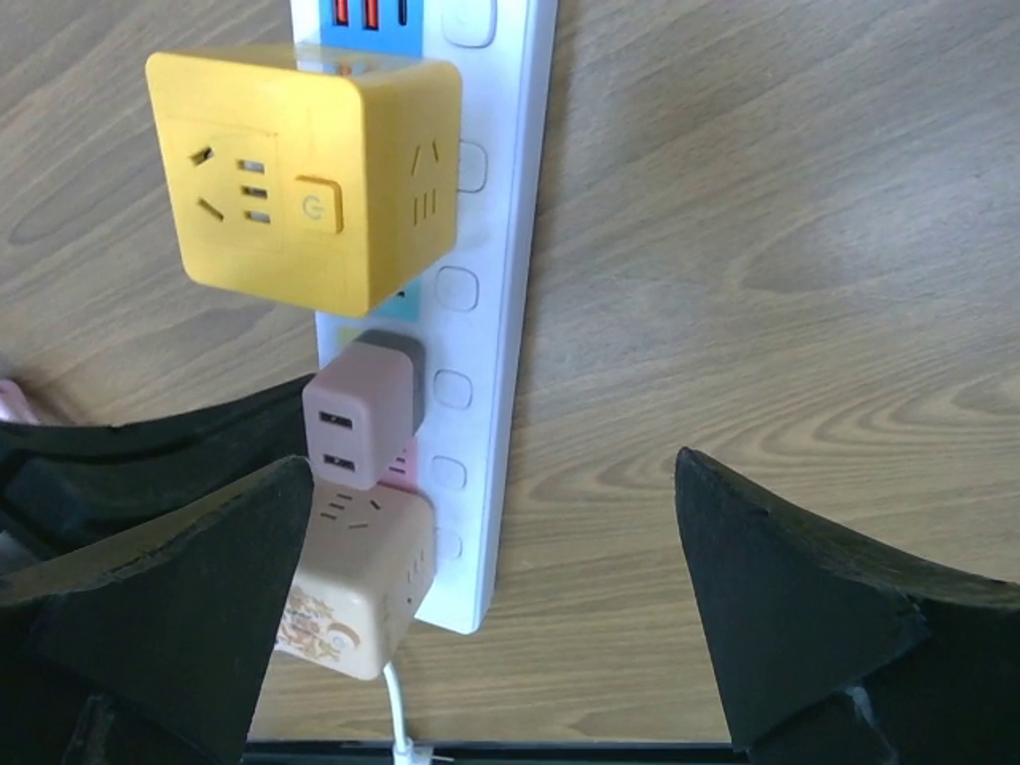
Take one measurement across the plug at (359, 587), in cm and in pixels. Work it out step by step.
Actual size ≈ 7.5 cm
Opposite edges: (338, 671), (385, 487)
Size in the image = √((385 - 338)² + (671 - 487)²) = 190 px
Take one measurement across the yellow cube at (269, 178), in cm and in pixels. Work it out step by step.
Actual size ≈ 7.9 cm
Opposite edges: (166, 174), (456, 186)
Size in the image = √((456 - 166)² + (186 - 174)²) = 290 px
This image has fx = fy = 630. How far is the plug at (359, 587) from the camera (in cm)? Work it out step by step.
Distance from the camera = focal length · actual size / size in the image = 630 · 7.5 / 190 = 24.9 cm
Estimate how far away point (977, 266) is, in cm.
19.8
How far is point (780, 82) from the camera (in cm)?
18.9
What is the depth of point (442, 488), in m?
0.268
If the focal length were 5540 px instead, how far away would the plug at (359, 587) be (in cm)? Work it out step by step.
Distance from the camera = focal length · actual size / size in the image = 5540 · 7.5 / 190 = 218.7 cm
